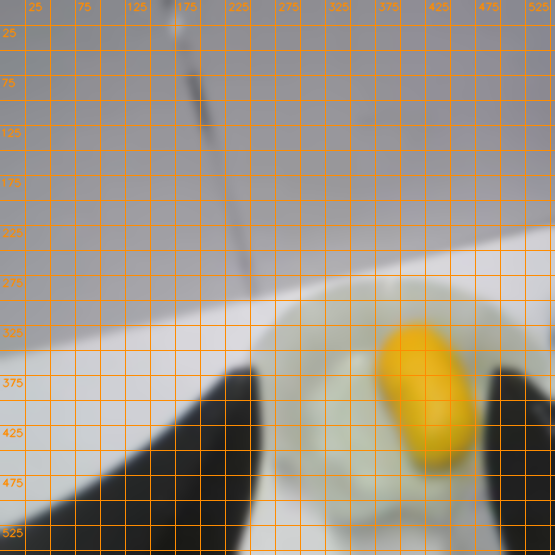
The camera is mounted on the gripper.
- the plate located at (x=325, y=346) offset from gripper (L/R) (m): left: 0.032
